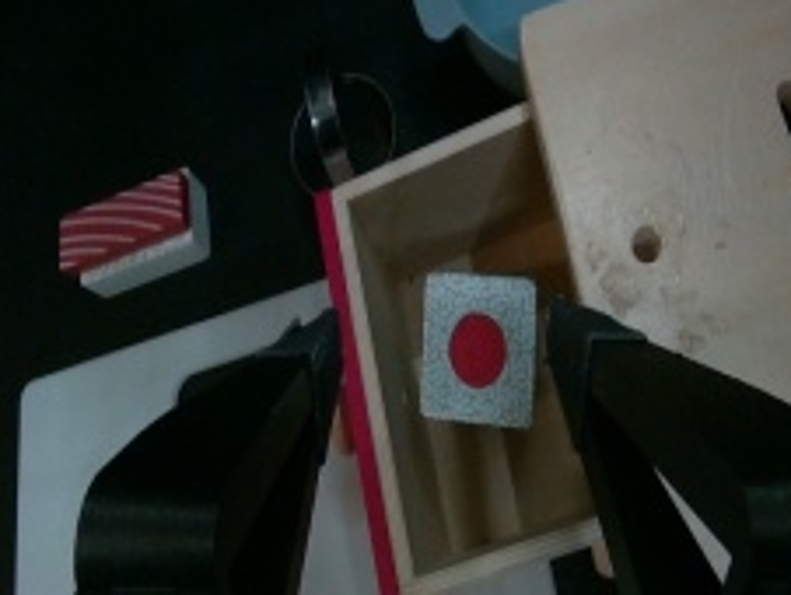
Operator: right or left: where does the sushi have to go to get to the wooden box at (698,131)?
(A) right
(B) left
Robot: A
Operator: The wooden box at (698,131) is the target. Does the board at (78,432) need to go farther from the camera or closer to it to reach it? Pick one.
(A) farther
(B) closer
Robot: B
Operator: Image-space vertical direction needed to move the board at (78,432) onto the red-and-white toy: up or down?
(A) up
(B) down
Robot: A
Operator: right or left: to end up in the horizontal centre of the frame, which way does the board at (78,432) move?
(A) left
(B) right
Robot: B
Operator: does moving the red-and-white toy to the wooden box at (698,131) mean bringing it closer to the camera or farther from the camera?
(A) closer
(B) farther
Robot: A
Operator: which direction does the red-and-white toy need to be dragged to reach the sushi, right or left?
(A) right
(B) left
Robot: A
